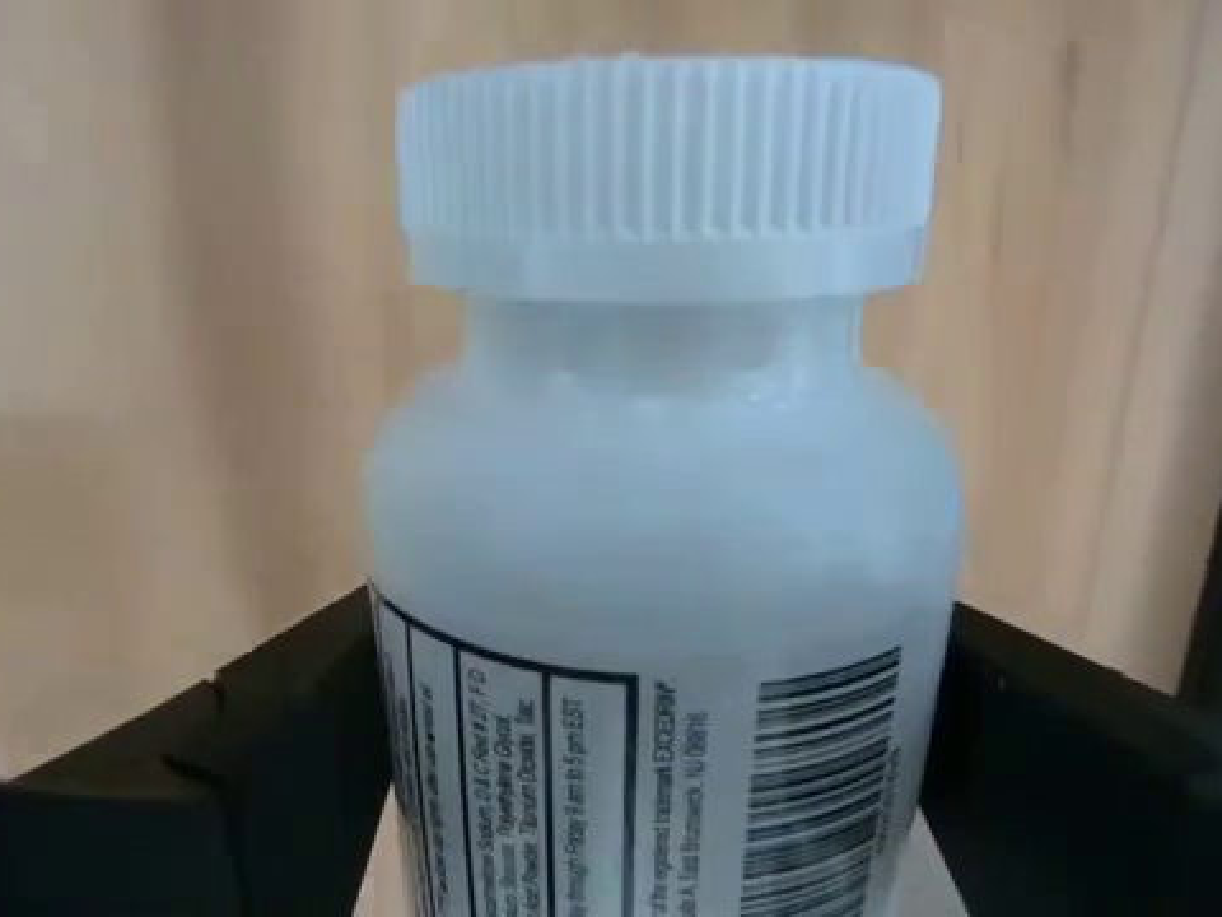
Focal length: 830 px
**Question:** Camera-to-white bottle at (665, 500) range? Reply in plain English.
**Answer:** The white bottle at (665, 500) is at a depth of 6.7 cm.

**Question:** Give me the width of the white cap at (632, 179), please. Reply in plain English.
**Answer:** The white cap at (632, 179) measures 1.7 cm across.

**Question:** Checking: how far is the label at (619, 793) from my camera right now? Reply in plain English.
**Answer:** The estimated depth of the label at (619, 793) from the camera is 7.2 cm.

